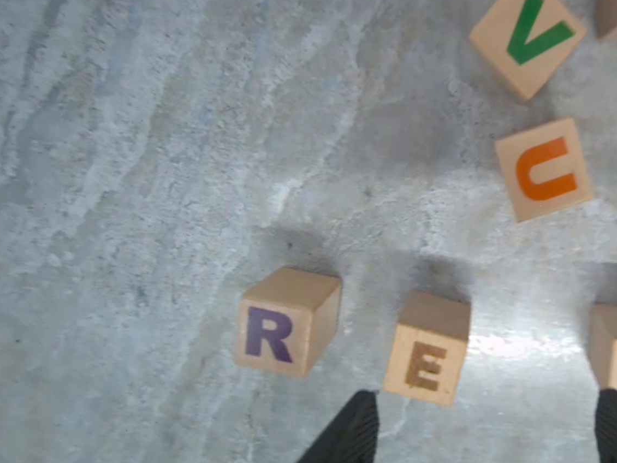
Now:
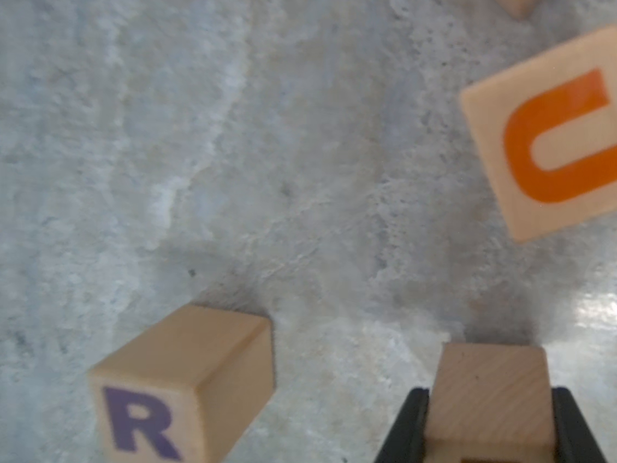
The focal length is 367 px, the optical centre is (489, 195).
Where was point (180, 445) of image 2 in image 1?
[292, 350]
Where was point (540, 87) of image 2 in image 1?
[535, 143]
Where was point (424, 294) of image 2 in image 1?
[450, 265]
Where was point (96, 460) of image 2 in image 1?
[175, 395]
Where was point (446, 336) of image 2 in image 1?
[462, 295]
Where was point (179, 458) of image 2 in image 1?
[289, 360]
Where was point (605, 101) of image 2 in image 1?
[566, 151]
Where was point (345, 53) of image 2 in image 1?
[418, 112]
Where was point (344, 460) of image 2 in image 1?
[378, 390]
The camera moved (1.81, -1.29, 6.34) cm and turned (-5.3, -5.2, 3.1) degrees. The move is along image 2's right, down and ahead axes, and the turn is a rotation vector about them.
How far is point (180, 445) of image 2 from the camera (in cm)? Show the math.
Match in image 1: (292, 350)
Lens distortion: small, but non-square pixels can throw off triangulation
Depth by eye: about 9.5 cm
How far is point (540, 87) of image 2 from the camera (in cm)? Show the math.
Match in image 1: (535, 143)
Lens distortion: small, but non-square pixels can throw off triangulation
Depth by eye: about 6.3 cm
